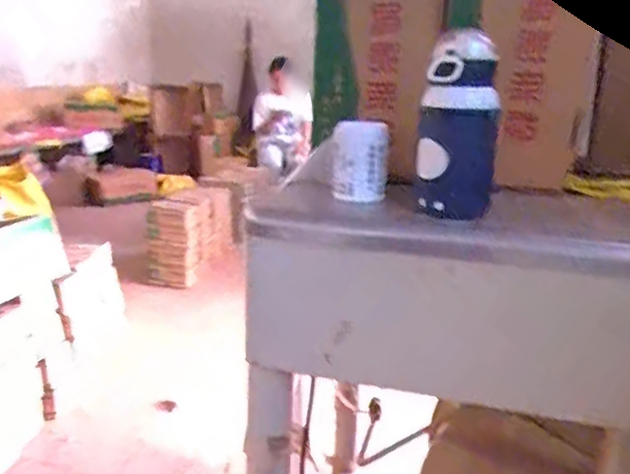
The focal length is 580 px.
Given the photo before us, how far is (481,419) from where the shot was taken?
0.826 meters

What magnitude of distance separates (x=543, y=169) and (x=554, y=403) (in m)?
0.296

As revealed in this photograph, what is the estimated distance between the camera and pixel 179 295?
2556 mm

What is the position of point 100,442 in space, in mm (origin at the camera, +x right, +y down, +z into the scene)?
(-632, 605, 1713)

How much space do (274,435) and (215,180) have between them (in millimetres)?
2035

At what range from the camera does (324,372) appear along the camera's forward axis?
0.668m

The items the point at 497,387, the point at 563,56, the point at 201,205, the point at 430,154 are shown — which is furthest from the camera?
the point at 201,205

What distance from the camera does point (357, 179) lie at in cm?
68.2

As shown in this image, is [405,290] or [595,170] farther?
[595,170]

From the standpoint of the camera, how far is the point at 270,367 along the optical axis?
0.719 metres

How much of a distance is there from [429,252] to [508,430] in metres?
0.358

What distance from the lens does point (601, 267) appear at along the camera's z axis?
62.0cm

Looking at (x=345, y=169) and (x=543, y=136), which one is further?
(x=543, y=136)

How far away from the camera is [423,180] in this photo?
62.6 centimetres

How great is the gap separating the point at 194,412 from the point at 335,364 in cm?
140.9

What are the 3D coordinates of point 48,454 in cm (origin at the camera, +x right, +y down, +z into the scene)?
(-74.4, 60.9, 162.5)

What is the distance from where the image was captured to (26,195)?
2.394 metres

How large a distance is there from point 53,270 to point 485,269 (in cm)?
132.4

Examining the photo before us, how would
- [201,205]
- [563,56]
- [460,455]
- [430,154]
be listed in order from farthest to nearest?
[201,205]
[460,455]
[563,56]
[430,154]

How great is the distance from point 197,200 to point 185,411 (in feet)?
2.837

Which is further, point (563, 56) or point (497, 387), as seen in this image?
point (563, 56)

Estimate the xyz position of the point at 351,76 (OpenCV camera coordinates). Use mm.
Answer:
(49, -213, 775)

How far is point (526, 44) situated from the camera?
2.331 ft
